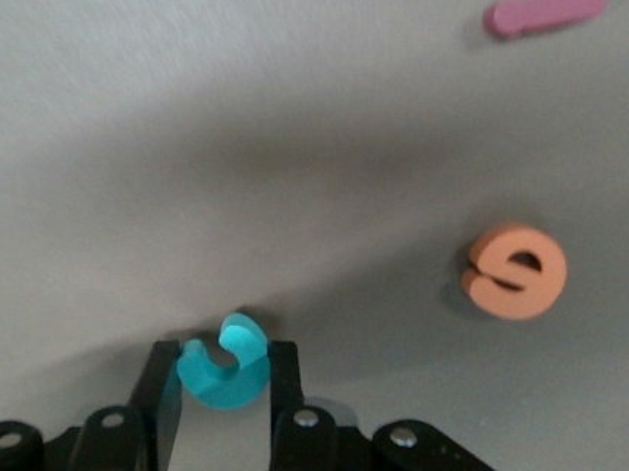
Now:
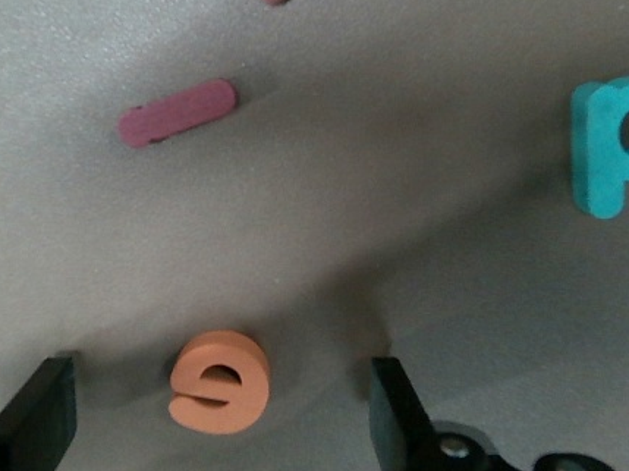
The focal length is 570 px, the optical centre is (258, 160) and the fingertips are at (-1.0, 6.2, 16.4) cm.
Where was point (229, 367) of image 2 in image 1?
[534, 255]
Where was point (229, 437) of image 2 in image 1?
[517, 323]
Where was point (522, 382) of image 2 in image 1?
out of view
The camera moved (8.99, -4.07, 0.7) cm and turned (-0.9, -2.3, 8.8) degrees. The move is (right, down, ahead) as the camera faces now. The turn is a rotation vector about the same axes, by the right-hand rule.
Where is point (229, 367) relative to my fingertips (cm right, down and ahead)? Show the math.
In image 1: (534, 255)
Lens distortion: small
Without the rotation = (534, 255) rotated by (0.9, 2.3, -8.8) degrees = (573, 202)
Disparity in x = 573 - 229 = 344 px
Pixels from centre = 573 - 258 = 315 px
Depth = (focal length × move right - pixels from centre × move ahead) / disparity = (570 × 8.99 - 315 × 0.7) / 344 = (5124.3 - 220.5) / 344 = 4903.8 / 344 = 14.3 cm
Right of the camera = (x - centre x) × depth / focal length = (229 - 258) × 14.3 / 570 = -0.7 cm
Down from the camera = (y - centre y) × depth / focal length = (367 - 160) × 14.3 / 570 = 5.2 cm
Offset = (right, down, depth) - fingertips = (-0.7, 5.2, 14.3) - (-1.0, 6.2, 16.4) = (0.3, -1.0, -2.1) cm
Between the fingers? maybe
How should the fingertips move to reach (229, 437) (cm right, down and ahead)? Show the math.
In image 1: (517, 323)
Lens distortion: small
Without the rotation = (517, 323) rotated by (0.9, 2.3, -8.8) degrees = (566, 273)
Disparity in x = 566 - 229 = 337 px
Pixels from centre = 566 - 258 = 308 px
Depth = (focal length × move right - pixels from centre × move ahead) / disparity = (570 × 8.99 - 308 × 0.7) / 337 = (5124.3 - 215.6) / 337 = 4908.7 / 337 = 14.6 cm
Right of the camera = (x - centre x) × depth / focal length = (229 - 258) × 14.6 / 570 = -0.7 cm
Down from the camera = (y - centre y) × depth / focal length = (437 - 160) × 14.6 / 570 = 7.1 cm
Offset = (right, down, depth) - fingertips = (-0.7, 7.1, 14.6) - (-1.0, 6.2, 16.4) = (0.3, 0.9, -1.8) cm
Between the fingers? yes
